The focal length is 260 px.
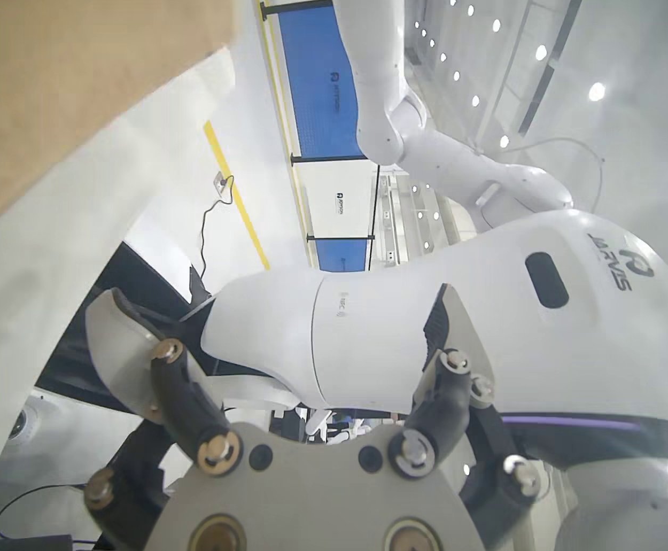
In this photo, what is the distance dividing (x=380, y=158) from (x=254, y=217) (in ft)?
5.97

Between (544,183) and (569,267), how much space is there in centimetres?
23.3

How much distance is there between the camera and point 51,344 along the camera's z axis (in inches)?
7.14

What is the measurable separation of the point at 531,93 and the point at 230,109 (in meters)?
5.09

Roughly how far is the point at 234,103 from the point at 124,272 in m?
1.75

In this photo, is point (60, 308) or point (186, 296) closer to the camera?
point (60, 308)

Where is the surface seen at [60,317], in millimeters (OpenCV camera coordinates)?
(-232, 35, 190)

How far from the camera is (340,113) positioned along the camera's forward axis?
271.8 cm

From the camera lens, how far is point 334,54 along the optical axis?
7.549ft

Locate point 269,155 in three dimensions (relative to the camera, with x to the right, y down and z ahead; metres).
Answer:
(-0.635, -1.174, 2.463)

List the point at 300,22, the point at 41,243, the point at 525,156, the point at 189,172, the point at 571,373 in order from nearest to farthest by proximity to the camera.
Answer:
1. the point at 41,243
2. the point at 571,373
3. the point at 189,172
4. the point at 300,22
5. the point at 525,156

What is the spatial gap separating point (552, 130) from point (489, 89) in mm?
1646

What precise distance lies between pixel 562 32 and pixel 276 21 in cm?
421.5

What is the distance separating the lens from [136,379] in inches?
2.91

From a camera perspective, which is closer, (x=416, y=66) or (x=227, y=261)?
(x=227, y=261)

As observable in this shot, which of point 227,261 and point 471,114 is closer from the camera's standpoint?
point 227,261

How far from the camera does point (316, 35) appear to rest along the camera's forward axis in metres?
2.19

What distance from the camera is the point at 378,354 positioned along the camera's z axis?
31.9 centimetres

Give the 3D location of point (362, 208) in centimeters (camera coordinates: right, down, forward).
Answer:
(39.4, -95.1, 365.6)

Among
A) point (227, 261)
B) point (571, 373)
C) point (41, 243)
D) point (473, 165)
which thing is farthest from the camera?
point (227, 261)

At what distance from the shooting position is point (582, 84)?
3.40 metres

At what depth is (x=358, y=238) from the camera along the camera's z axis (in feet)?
12.90

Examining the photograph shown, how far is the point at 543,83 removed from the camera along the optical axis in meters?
3.94
